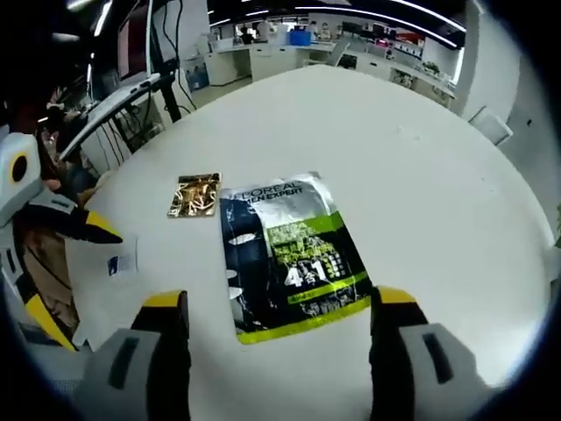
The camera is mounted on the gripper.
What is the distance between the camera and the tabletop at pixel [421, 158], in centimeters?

23.5 centimeters

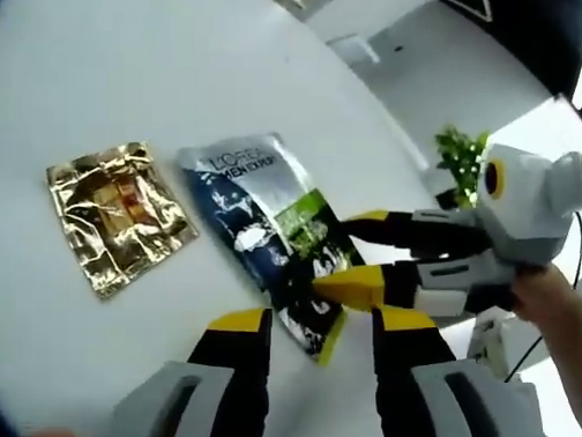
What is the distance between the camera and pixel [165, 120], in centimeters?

13.4 centimeters

